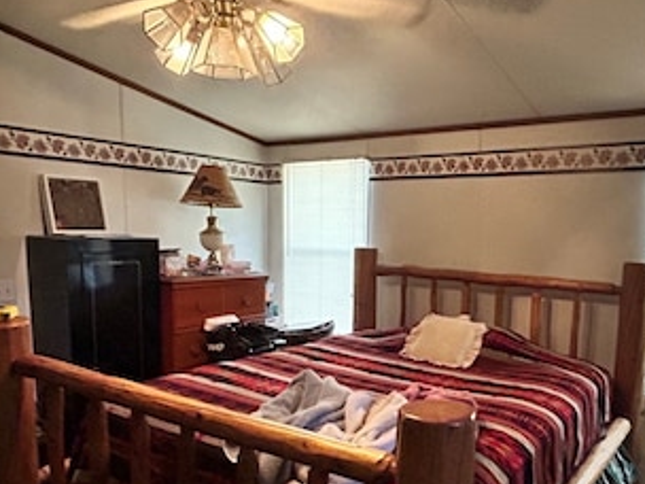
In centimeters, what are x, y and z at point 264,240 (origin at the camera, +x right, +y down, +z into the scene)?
(-41, 2, 423)

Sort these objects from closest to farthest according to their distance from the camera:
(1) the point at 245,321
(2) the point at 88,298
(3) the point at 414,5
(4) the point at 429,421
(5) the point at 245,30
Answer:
(4) the point at 429,421
(5) the point at 245,30
(3) the point at 414,5
(2) the point at 88,298
(1) the point at 245,321

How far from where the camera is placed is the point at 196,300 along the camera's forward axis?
3.33 metres

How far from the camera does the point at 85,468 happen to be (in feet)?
5.77

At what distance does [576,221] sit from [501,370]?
3.11 ft

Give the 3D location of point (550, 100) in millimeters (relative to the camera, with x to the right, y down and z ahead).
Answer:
(1131, -674, 2721)

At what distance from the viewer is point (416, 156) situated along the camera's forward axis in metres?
3.42

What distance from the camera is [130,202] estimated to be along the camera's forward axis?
11.4 feet

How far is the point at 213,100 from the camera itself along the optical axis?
358 cm

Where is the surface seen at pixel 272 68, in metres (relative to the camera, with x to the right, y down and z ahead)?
(-0.15, -0.56, 1.94)

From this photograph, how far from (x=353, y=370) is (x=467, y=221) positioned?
126cm

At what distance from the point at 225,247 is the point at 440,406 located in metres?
2.89

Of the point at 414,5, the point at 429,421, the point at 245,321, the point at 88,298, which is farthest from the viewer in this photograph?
the point at 245,321

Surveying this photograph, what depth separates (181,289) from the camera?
326 cm

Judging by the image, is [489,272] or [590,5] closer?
[590,5]

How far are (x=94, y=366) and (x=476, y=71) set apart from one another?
2403 mm

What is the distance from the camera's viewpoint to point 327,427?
143 centimetres

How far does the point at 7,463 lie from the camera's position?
178 cm

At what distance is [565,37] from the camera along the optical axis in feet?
7.07

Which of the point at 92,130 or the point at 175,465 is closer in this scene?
the point at 175,465

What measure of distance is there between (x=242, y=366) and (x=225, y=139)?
2023mm

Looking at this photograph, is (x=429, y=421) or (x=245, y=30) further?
(x=245, y=30)

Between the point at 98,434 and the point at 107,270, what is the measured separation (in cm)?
160
